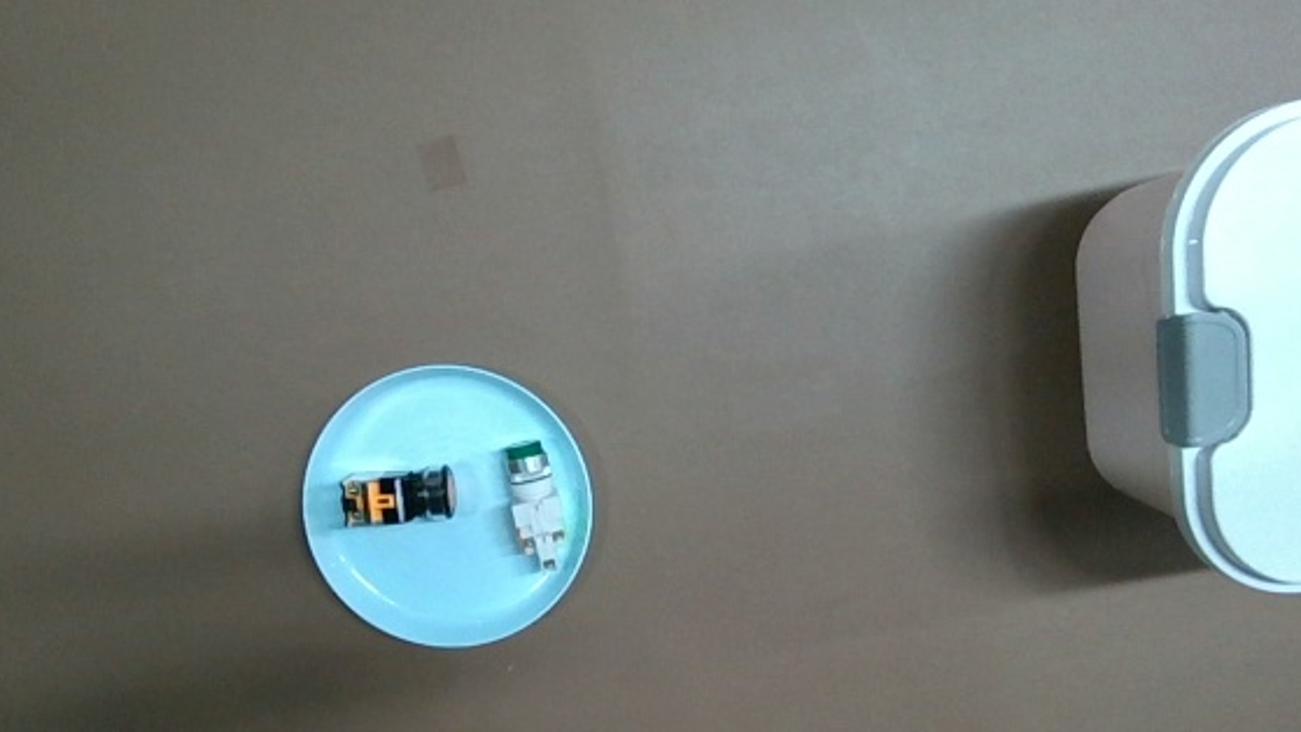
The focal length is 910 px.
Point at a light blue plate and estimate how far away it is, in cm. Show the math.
Location: (453, 581)
Endpoints: (304, 507), (591, 507)
Span in the image = 591 - 304 = 287 px
Real span: about 18.5 cm
Depth = focal length * real span / span in the image = 910 * 18.5 / 287 = 58.7 cm
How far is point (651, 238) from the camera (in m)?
0.56
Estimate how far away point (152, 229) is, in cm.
55.9
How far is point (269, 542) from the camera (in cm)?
59.7
